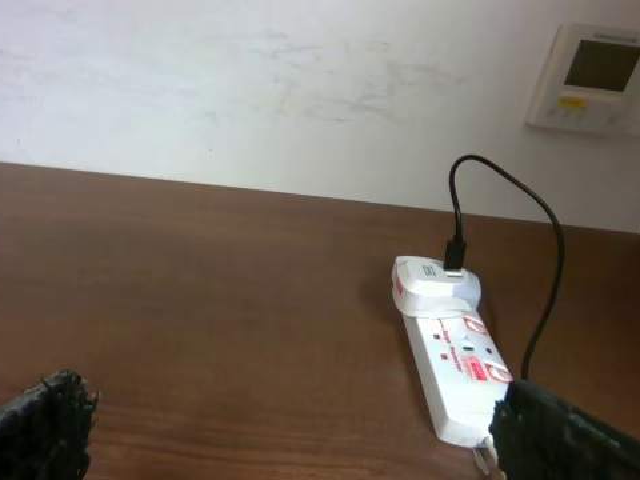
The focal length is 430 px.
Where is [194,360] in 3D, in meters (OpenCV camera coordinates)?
(-0.094, 0.090, 0.319)

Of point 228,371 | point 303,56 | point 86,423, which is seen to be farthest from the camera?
point 303,56

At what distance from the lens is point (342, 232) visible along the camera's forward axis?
535mm

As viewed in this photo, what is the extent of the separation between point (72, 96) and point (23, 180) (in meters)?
0.130

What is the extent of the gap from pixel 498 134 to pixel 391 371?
1.317 ft

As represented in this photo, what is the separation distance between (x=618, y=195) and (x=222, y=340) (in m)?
0.612

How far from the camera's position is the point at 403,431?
29.6 cm

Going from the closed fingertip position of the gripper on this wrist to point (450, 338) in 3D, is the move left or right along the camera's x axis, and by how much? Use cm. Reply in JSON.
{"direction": "right", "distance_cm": 10.7}

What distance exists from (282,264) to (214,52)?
296 mm

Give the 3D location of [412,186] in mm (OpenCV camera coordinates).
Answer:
(133, -78, 631)

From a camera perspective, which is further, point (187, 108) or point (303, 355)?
point (187, 108)

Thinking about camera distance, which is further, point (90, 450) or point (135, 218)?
point (135, 218)

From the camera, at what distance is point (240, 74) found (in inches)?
21.87

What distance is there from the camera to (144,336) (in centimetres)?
33.2

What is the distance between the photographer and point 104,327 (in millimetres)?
334

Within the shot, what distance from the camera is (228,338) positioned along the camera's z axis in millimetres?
346

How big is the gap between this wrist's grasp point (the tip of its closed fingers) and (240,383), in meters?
0.231

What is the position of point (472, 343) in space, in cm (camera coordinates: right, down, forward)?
(11.9, 8.1, 34.3)

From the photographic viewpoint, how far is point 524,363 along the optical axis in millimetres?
368

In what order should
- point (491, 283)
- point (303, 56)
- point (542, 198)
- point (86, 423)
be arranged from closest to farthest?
point (86, 423) → point (491, 283) → point (303, 56) → point (542, 198)

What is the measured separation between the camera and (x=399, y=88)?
1.863 ft

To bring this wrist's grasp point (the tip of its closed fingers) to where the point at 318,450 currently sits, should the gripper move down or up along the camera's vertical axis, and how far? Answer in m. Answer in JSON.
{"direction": "down", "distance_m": 0.098}

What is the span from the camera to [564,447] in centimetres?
7.5

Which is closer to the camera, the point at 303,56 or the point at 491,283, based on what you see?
the point at 491,283

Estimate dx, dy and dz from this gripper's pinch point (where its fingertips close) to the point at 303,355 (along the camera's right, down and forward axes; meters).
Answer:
(-0.008, 0.057, 0.248)

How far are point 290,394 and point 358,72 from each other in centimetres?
41.5

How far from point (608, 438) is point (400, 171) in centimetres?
57.1
